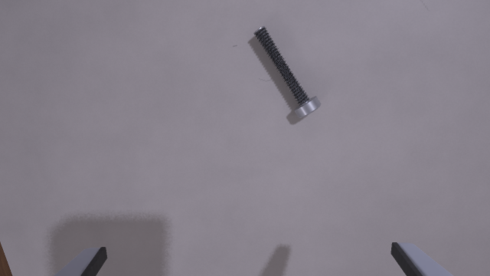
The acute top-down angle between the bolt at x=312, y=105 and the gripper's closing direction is 58°.
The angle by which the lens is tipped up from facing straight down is 13°.
